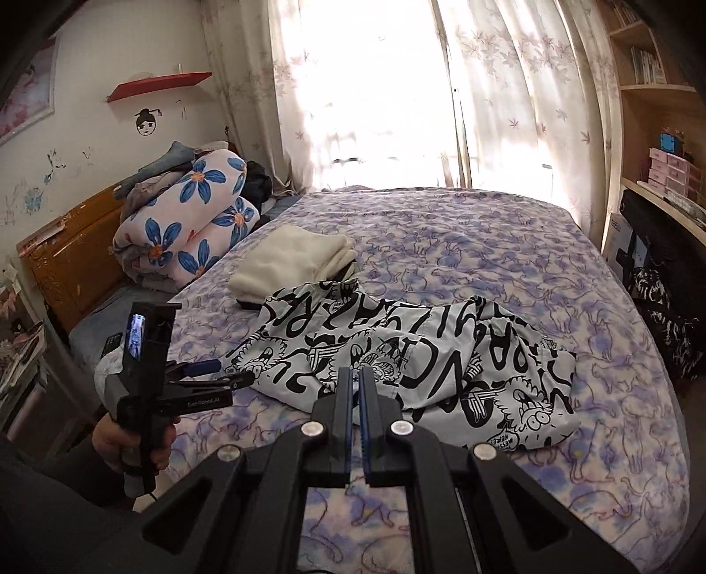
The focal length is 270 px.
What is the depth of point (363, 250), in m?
0.851
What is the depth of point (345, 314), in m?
0.576
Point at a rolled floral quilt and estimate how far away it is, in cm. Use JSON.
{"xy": [190, 221], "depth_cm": 83.5}
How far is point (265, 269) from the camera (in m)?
0.685
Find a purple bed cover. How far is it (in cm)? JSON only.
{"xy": [486, 247], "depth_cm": 74.6}
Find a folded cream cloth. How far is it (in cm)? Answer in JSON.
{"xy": [291, 261], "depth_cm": 71.4}
